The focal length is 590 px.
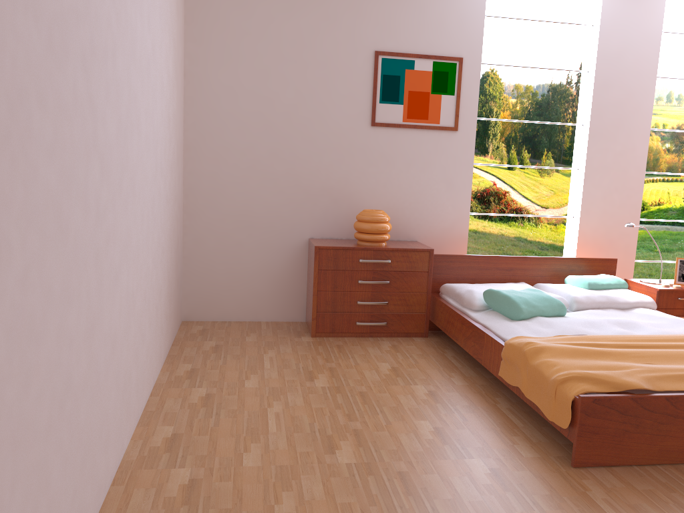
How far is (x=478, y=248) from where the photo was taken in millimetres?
6703

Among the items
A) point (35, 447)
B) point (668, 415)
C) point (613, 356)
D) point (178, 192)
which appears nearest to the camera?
point (35, 447)

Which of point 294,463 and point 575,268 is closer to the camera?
point 294,463

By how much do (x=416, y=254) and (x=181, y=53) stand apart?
2023 mm

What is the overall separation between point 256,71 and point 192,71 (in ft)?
1.41

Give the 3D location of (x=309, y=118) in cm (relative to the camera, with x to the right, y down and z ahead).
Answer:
(-23, -97, 416)

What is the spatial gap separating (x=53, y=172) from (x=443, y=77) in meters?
3.37

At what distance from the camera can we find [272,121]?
13.5 feet

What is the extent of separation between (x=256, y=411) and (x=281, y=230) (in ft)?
5.76

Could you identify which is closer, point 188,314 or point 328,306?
point 328,306

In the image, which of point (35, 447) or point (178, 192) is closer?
point (35, 447)

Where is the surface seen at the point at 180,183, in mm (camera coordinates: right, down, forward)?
(-1076, -488, 3952)

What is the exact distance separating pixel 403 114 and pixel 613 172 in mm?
1725

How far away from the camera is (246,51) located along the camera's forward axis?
4026mm

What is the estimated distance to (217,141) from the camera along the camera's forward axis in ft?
13.4

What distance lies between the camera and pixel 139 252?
251 centimetres

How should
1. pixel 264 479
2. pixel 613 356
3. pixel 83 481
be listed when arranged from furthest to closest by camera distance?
pixel 613 356 → pixel 264 479 → pixel 83 481

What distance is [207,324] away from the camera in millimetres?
4164

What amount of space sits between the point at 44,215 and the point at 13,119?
0.26 metres

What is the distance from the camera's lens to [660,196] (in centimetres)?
652

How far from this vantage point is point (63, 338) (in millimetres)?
1490

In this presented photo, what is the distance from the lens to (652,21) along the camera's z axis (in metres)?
4.43

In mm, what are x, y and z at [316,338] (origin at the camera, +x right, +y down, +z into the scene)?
(-168, 547, 3963)
